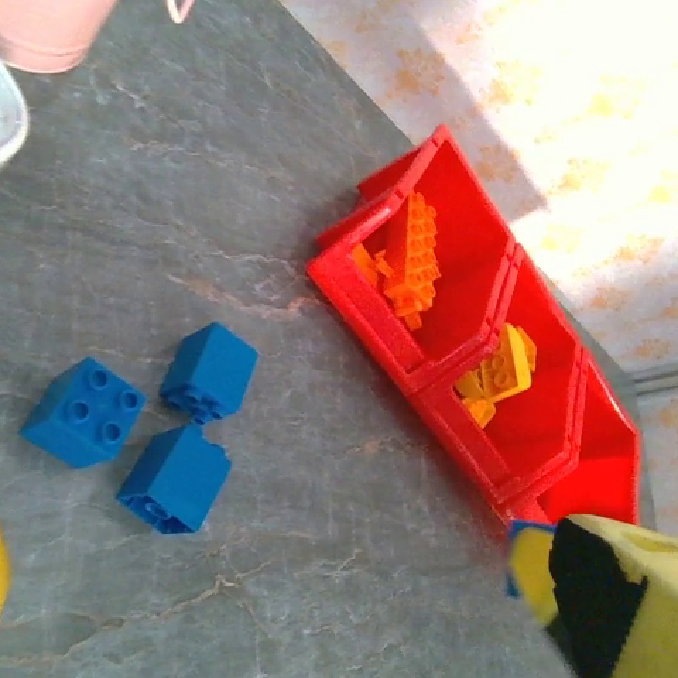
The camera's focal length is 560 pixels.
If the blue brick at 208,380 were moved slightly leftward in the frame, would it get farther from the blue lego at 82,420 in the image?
No
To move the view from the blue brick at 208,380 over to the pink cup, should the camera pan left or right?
Left
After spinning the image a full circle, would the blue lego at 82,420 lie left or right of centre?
Left
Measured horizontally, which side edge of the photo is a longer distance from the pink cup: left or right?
Right
